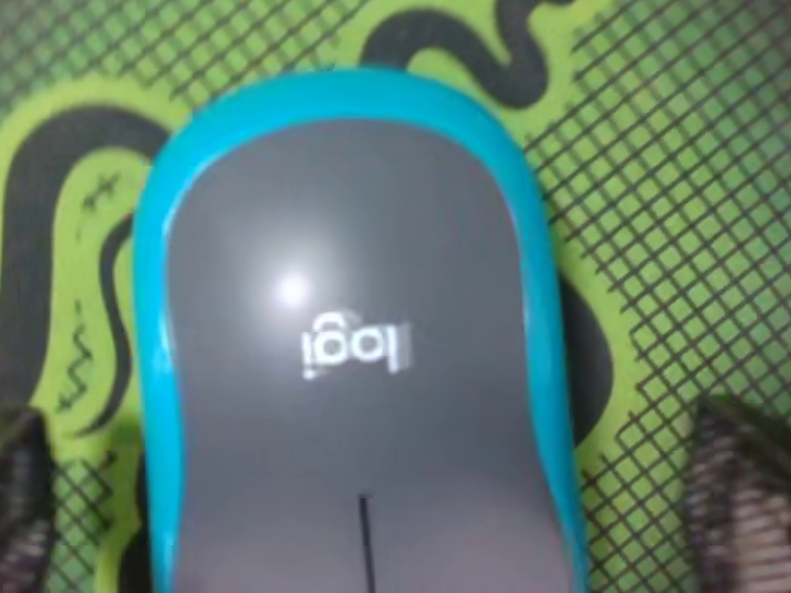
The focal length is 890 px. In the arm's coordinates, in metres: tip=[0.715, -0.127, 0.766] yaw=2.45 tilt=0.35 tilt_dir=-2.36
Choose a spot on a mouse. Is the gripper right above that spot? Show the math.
Mouse: at (357, 343)
Where the gripper would land: (366, 472)
Error right in the image ≈ -0.002 m
Error up in the image ≈ 0.019 m
Image right, in the arm's axes = (cos(yaw), sin(yaw)) = (cos(2.45), sin(2.45)) = (-0.770, 0.638)
Image up, in the arm's axes = (-sin(yaw), cos(yaw)) = (-0.638, -0.770)
Move = error right × image right + error up × image up = -0.002 × (-0.770, 0.638) + 0.019 × (-0.638, -0.770) = (-0.011, -0.016) m
Target = tip + move = (0.715, -0.127) + (-0.011, -0.016) = (0.704, -0.143) m
Length of the move = √((-0.011)² + (-0.016)²) = 0.019 m
Lined up (within 0.02 m)? 0.019 < 0.02, so yes
